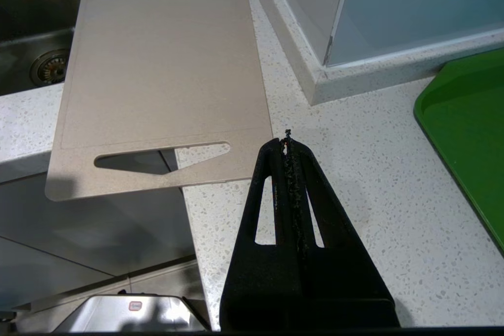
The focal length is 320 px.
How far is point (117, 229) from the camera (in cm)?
63.4
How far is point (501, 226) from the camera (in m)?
0.306
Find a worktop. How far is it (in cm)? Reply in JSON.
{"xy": [356, 189], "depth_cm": 32.9}
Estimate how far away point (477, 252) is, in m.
0.299
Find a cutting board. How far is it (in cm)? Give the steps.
Pixel: (159, 71)
Edges: (63, 92), (265, 92)
Size in pixels = 265 − 63 = 202 px
Real size ≈ 24.6 cm
Distance from the camera = focal length × real size ÷ size in pixels = 320 × 24.6 ÷ 202 = 39.0 cm
